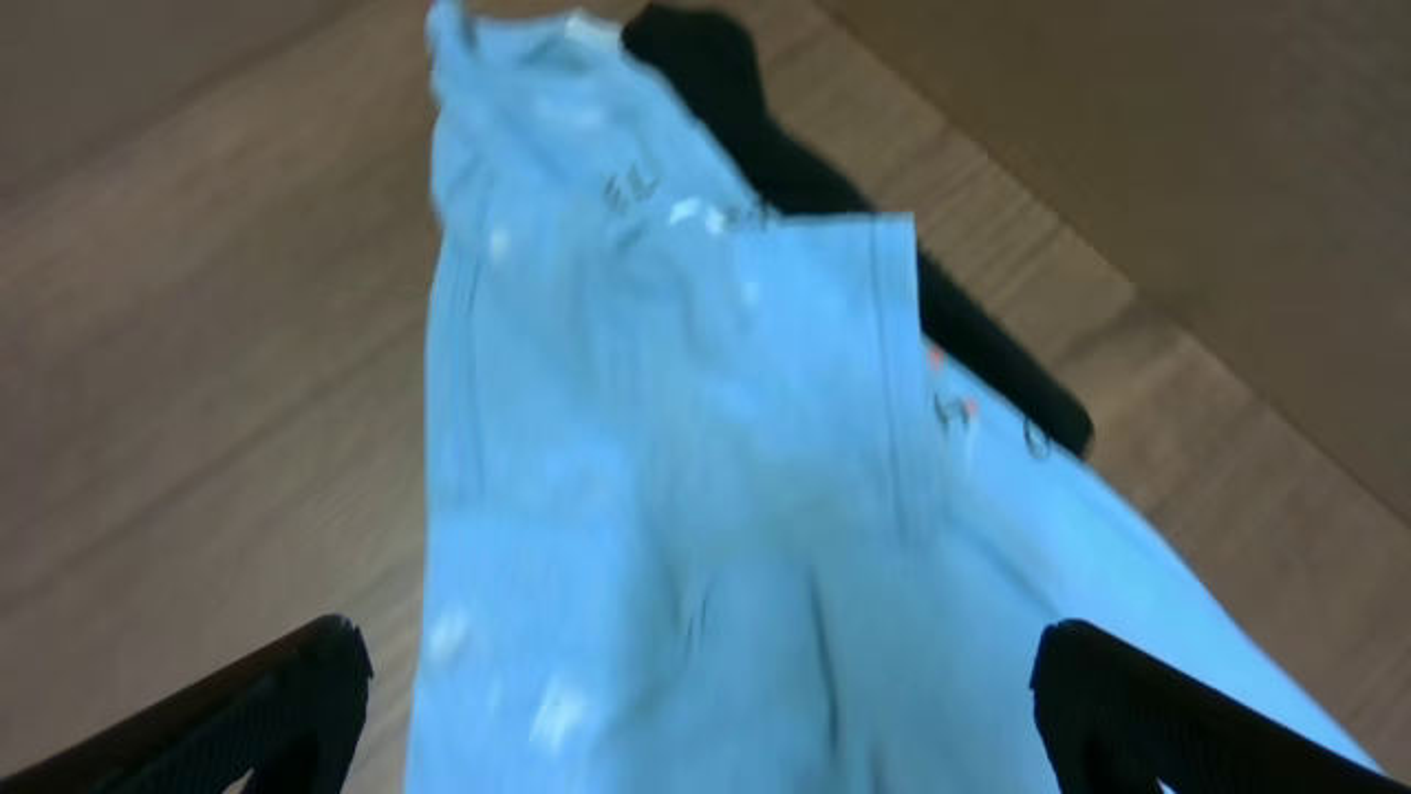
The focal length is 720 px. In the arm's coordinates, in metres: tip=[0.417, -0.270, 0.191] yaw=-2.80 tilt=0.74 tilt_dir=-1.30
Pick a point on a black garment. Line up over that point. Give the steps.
Black garment: at (693, 45)
Where the gripper would land: (668, 635)
Offset right in the image ≈ 0.006 m
Offset up in the image ≈ 0.288 m
Image right, in the arm's axes = (cos(yaw), sin(yaw)) = (cos(-2.80), sin(-2.80)) = (-0.942, -0.335)
Image up, in the arm's axes = (-sin(yaw), cos(yaw)) = (0.335, -0.942)
Move = offset right × image right + offset up × image up = 0.006 × (-0.942, -0.335) + 0.288 × (0.335, -0.942) = (0.091, -0.273) m
New position = tip + move = (0.417, -0.270) + (0.091, -0.273) = (0.508, -0.543) m
Distance to move = √(0.091² + (-0.273)²) = 0.288 m
Lined up before moving (within 0.02 m)? 0.288 ≥ 0.02, so no
